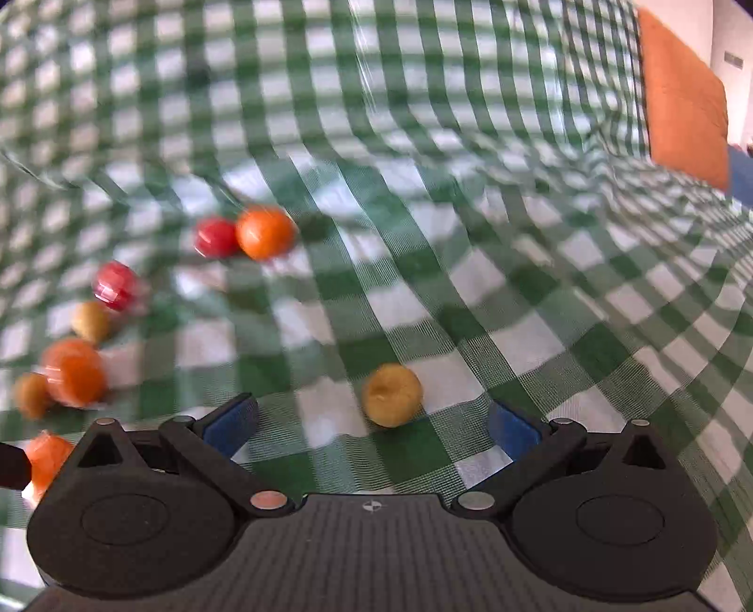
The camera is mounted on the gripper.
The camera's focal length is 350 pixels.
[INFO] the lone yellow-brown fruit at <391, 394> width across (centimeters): 2.7
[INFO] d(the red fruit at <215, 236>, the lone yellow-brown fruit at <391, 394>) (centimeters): 16.1
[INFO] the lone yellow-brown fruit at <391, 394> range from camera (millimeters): 139
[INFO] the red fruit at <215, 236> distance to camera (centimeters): 21.6
